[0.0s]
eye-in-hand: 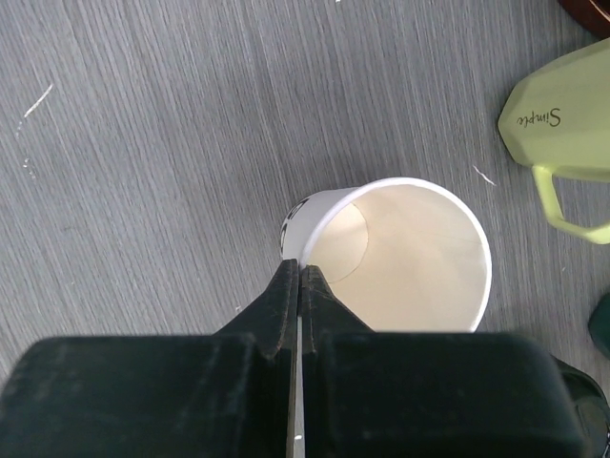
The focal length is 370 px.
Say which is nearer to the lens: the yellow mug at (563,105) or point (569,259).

the yellow mug at (563,105)

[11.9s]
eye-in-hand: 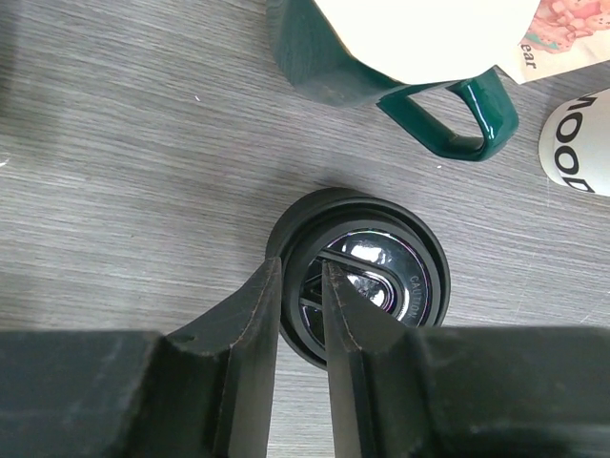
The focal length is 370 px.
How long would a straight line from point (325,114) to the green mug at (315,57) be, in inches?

3.5 inches

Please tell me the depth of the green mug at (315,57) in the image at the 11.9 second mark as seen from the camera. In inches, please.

5.2 inches

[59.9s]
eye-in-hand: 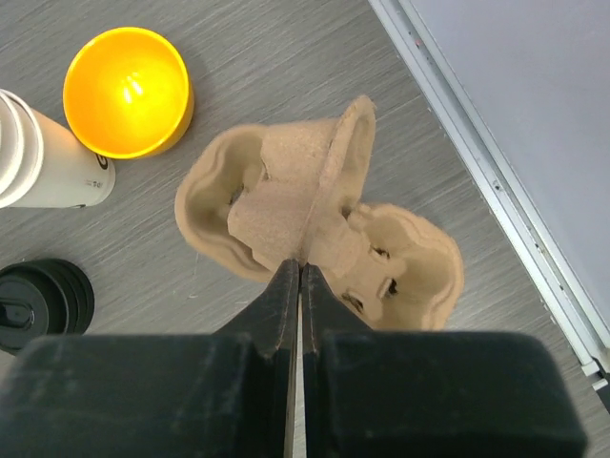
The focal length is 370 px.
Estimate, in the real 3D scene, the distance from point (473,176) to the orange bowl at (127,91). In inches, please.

13.0 inches

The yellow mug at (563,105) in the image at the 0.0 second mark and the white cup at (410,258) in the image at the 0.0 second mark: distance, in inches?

4.8 inches

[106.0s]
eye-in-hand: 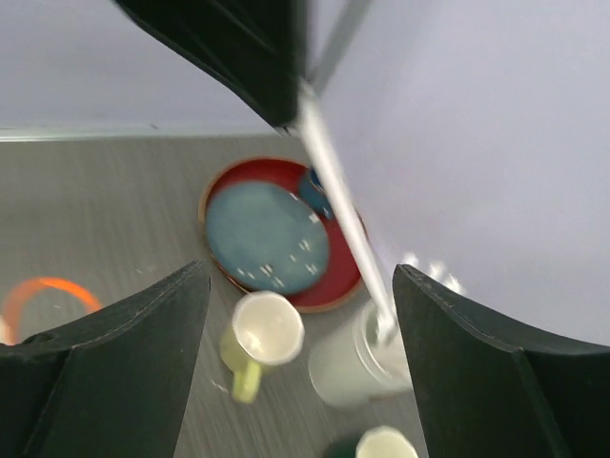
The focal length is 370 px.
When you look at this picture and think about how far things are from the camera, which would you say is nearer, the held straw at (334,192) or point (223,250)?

the held straw at (334,192)

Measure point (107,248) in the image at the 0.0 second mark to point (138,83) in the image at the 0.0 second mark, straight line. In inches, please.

4.0 inches

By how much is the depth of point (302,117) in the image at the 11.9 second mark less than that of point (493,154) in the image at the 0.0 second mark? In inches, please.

2.2 inches

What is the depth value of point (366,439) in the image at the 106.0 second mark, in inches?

15.7 inches

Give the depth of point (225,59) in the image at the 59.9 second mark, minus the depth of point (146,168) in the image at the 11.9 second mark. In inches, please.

6.4 inches

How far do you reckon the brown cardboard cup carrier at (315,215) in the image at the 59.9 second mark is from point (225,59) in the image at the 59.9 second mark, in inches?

11.0 inches

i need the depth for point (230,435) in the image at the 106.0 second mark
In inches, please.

17.7 inches

